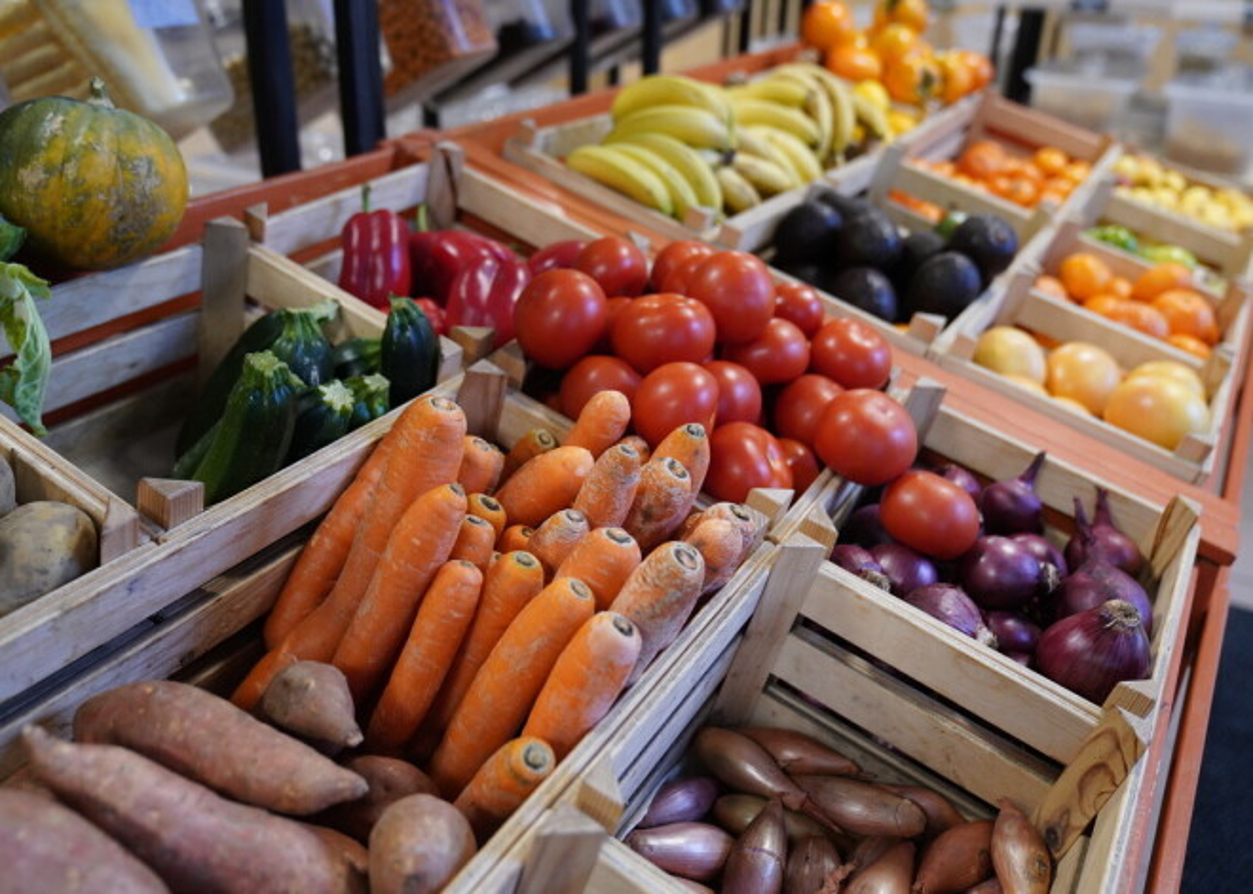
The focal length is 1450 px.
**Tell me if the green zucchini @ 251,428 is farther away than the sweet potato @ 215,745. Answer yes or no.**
yes

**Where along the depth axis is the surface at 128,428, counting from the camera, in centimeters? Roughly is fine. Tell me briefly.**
Approximately 120 centimetres.

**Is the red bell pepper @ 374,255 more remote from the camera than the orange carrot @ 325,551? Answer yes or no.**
yes

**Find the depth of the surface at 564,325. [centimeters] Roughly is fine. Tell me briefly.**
111 centimetres.

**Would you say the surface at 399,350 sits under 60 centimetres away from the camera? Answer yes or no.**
no

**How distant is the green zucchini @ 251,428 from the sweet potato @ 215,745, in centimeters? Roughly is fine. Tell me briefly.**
Around 26 centimetres, point to point.

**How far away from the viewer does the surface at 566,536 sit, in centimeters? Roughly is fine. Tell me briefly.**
93 centimetres or so.

